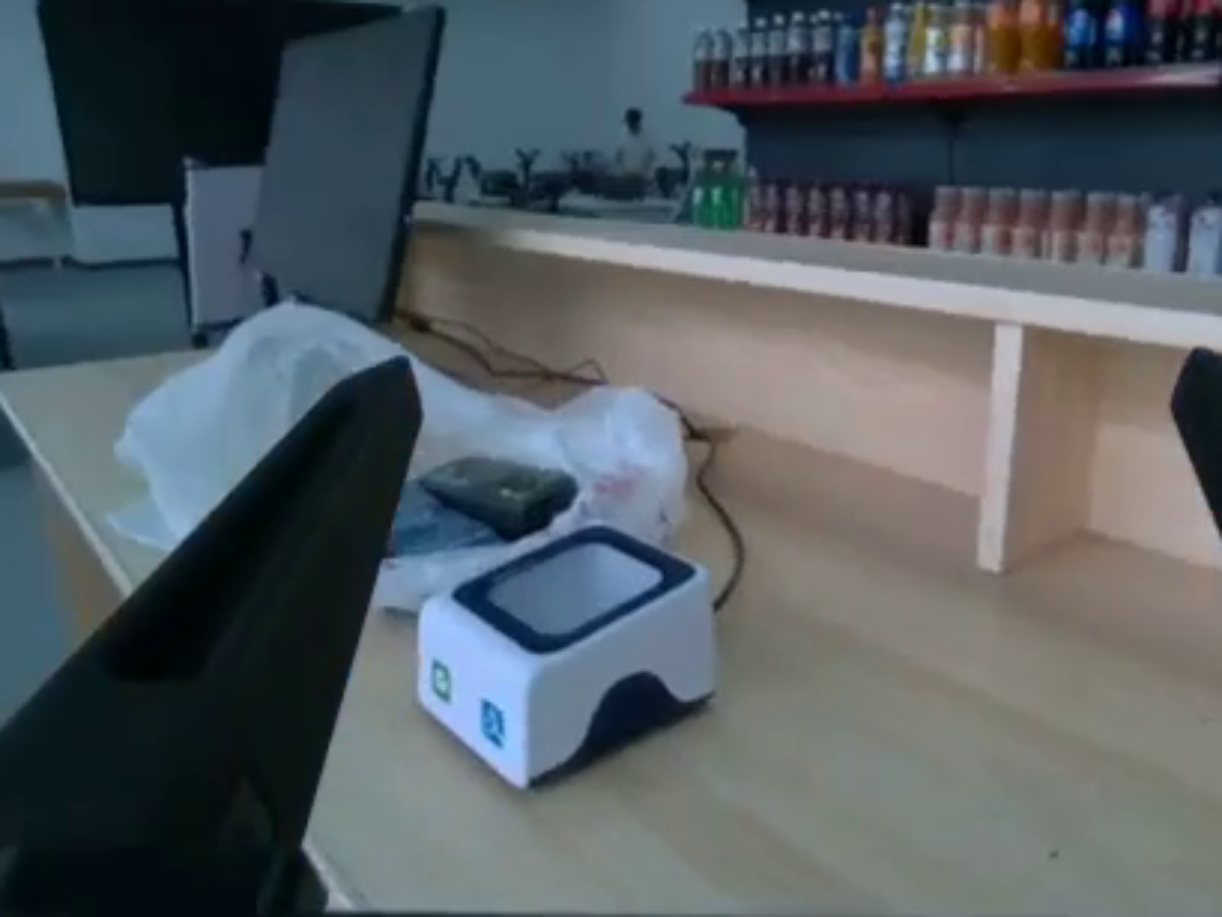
> In terms of width, is the white scanner smaller than 0.24 metres?
yes
> The dark bottle remains still. In the picture, must the white scanner travel down or up to get to it?
up
> quick depth q: does the white scanner need to go farther from the cam or closer to the cam to get to the dark bottle?
farther
